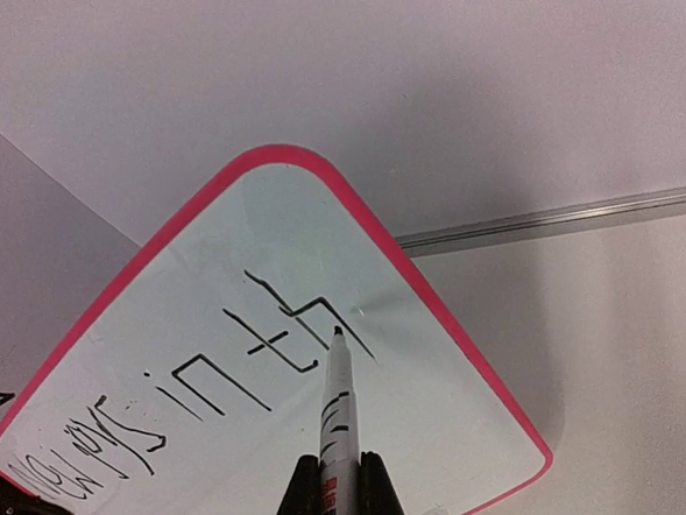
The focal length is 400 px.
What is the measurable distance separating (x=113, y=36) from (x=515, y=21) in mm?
414

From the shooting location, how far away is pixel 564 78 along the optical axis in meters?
0.277

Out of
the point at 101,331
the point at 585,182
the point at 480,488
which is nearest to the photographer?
the point at 101,331

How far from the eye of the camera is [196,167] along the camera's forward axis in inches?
20.69

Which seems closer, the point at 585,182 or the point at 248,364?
the point at 248,364

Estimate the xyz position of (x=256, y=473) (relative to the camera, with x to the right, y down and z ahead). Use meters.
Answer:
(-0.049, 0.122, 0.202)

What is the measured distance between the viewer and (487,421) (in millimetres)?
194

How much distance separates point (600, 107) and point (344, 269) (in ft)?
0.965

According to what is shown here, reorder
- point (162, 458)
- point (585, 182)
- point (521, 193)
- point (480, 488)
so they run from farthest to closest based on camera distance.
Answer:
point (521, 193) → point (585, 182) → point (480, 488) → point (162, 458)

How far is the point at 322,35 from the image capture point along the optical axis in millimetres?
318

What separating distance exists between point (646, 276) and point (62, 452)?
0.465 m

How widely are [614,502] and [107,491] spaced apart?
35.5 centimetres

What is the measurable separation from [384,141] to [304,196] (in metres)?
0.291

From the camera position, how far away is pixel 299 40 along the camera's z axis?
1.073 feet

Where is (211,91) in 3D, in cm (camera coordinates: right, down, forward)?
(-14.5, -18.5, 40.4)

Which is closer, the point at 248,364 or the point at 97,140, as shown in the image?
the point at 248,364

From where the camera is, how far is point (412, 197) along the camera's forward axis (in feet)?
1.484

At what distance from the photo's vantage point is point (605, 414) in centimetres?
24.3

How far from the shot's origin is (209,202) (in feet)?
0.427

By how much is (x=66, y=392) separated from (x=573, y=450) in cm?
33.5

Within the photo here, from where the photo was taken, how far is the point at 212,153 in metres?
0.491

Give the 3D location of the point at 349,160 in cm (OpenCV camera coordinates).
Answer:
(0.8, -10.8, 43.6)

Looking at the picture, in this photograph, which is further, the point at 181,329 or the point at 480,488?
the point at 480,488
